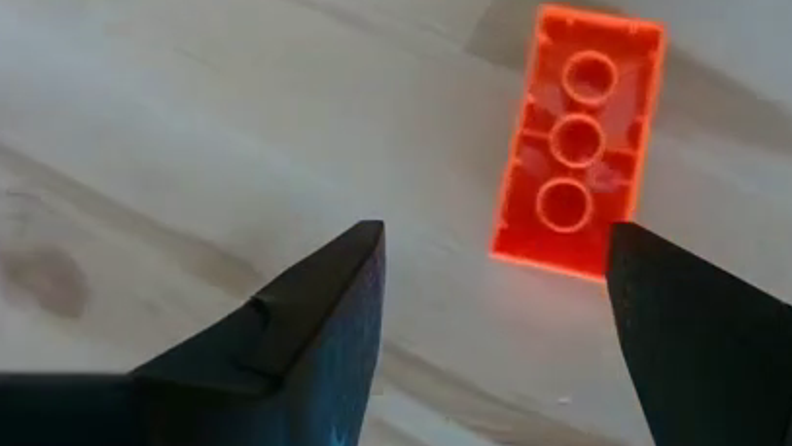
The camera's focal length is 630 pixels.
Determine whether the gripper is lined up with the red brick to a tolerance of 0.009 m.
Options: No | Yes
No
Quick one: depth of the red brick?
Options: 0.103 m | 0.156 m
0.156 m
